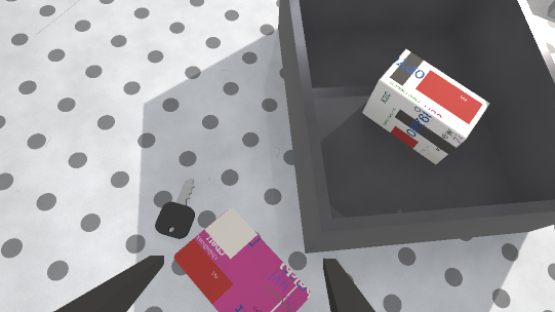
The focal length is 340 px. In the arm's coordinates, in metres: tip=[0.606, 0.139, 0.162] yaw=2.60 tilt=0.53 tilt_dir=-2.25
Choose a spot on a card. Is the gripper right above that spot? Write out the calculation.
Card: pixel (242, 278)
Where the gripper would land: (249, 277)
Offset right in the picture ≈ -0.005 m
Offset up in the picture ≈ -0.001 m
Picture right, in the arm's axes = (cos(yaw), sin(yaw)) = (cos(2.60), sin(2.60)) = (-0.857, 0.516)
Picture up, in the arm's axes = (-sin(yaw), cos(yaw)) = (-0.516, -0.857)
Move = offset right × picture right + offset up × picture up = -0.005 × (-0.857, 0.516) + (-0.001) × (-0.516, -0.857) = (0.005, -0.002) m
Target = tip + move = (0.606, 0.139) + (0.005, -0.002) = (0.611, 0.137) m
Length of the move = √(0.005² + (-0.002)²) = 0.005 m
Lined up (within 0.02 m)? 0.005 < 0.02, so yes
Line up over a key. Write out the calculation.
Key: pixel (176, 215)
Where the gripper would land: (249, 277)
Offset right in the picture ≈ -0.054 m
Offset up in the picture ≈ 0.042 m
Picture right, in the arm's axes = (cos(yaw), sin(yaw)) = (cos(2.60), sin(2.60)) = (-0.857, 0.516)
Picture up, in the arm's axes = (-sin(yaw), cos(yaw)) = (-0.516, -0.857)
Move = offset right × picture right + offset up × picture up = -0.054 × (-0.857, 0.516) + 0.042 × (-0.516, -0.857) = (0.025, -0.064) m
Target = tip + move = (0.606, 0.139) + (0.025, -0.064) = (0.631, 0.075) m
Length of the move = √(0.025² + (-0.064)²) = 0.069 m
Lined up before the move (within 0.02 m)? 0.069 ≥ 0.02, so no
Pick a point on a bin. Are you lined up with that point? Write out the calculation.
Bin: pixel (394, 176)
Where the gripper would land: (249, 277)
Offset right in the picture ≈ 0.110 m
Offset up in the picture ≈ 0.080 m
Picture right, in the arm's axes = (cos(yaw), sin(yaw)) = (cos(2.60), sin(2.60)) = (-0.857, 0.516)
Picture up, in the arm's axes = (-sin(yaw), cos(yaw)) = (-0.516, -0.857)
Move = offset right × picture right + offset up × picture up = 0.110 × (-0.857, 0.516) + 0.080 × (-0.516, -0.857) = (-0.136, -0.012) m
Target = tip + move = (0.606, 0.139) + (-0.136, -0.012) = (0.470, 0.127) m
Length of the move = √((-0.136)² + (-0.012)²) = 0.137 m
Lined up (within 0.02 m)? 0.137 ≥ 0.02, so no
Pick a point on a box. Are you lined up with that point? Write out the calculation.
Box: pixel (424, 107)
Where the gripper would land: (249, 277)
Offset right in the picture ≈ 0.118 m
Offset up in the picture ≈ 0.116 m
Picture right, in the arm's axes = (cos(yaw), sin(yaw)) = (cos(2.60), sin(2.60)) = (-0.857, 0.516)
Picture up, in the arm's axes = (-sin(yaw), cos(yaw)) = (-0.516, -0.857)
Move = offset right × picture right + offset up × picture up = 0.118 × (-0.857, 0.516) + 0.116 × (-0.516, -0.857) = (-0.161, -0.039) m
Target = tip + move = (0.606, 0.139) + (-0.161, -0.039) = (0.445, 0.100) m
Length of the move = √((-0.161)² + (-0.039)²) = 0.166 m
Lined up (within 0.02 m)? 0.166 ≥ 0.02, so no
